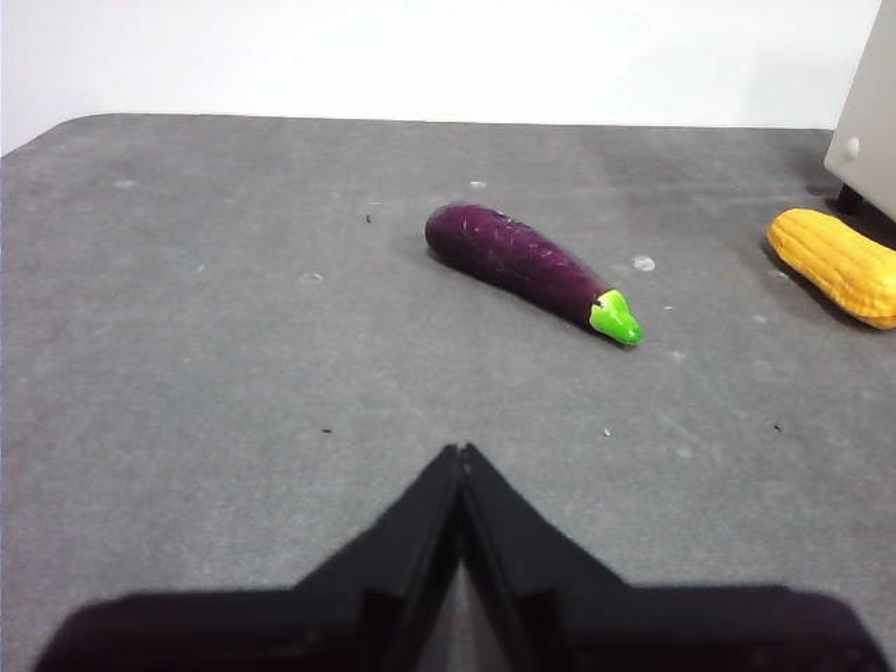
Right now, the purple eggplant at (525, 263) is 11.0 in from the gripper tips.
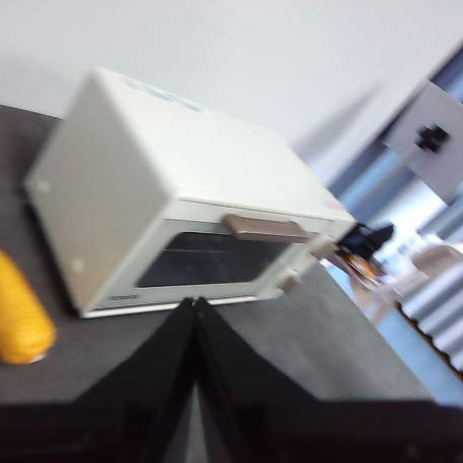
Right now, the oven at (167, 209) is 11.3 in from the gripper tips.
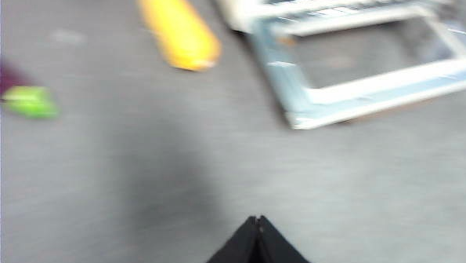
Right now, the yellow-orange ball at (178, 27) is 13.9 in from the gripper tips.
